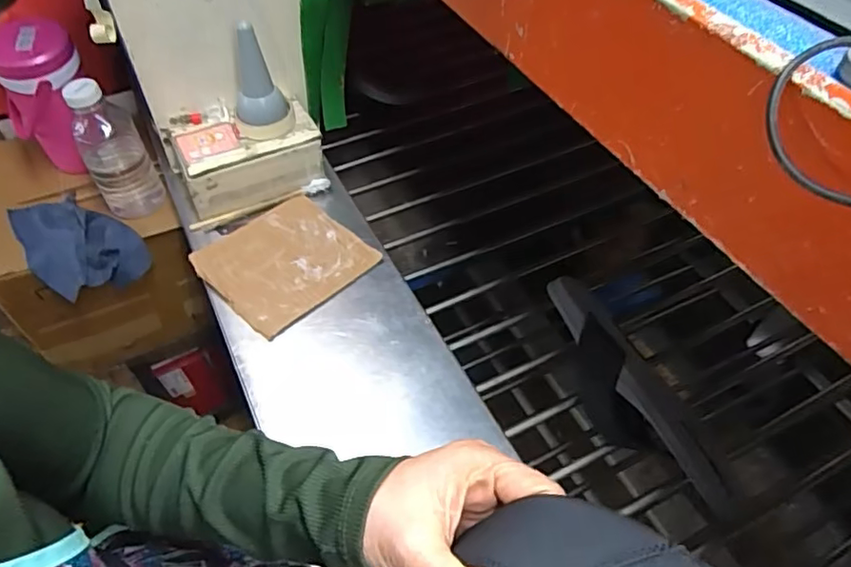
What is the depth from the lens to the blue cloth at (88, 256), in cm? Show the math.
Edges: (28, 269), (136, 232)
True size across the view: about 18.3 cm
Size in the image = sqrt((136 - 28)^2 + (269 - 232)^2) = 114 px
Focal length: about 580 px
Distance from the camera = focal length * true size / size in the image = 580 * 18.3 / 114 = 93.1 cm
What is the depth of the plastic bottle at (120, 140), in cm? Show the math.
Edges: (77, 78), (142, 217)
True size across the view: about 23.8 cm
Size in the image = sqrt((142 - 77)^2 + (217 - 78)^2) = 153 px
Distance from the camera = focal length * true size / size in the image = 580 * 23.8 / 153 = 90.2 cm
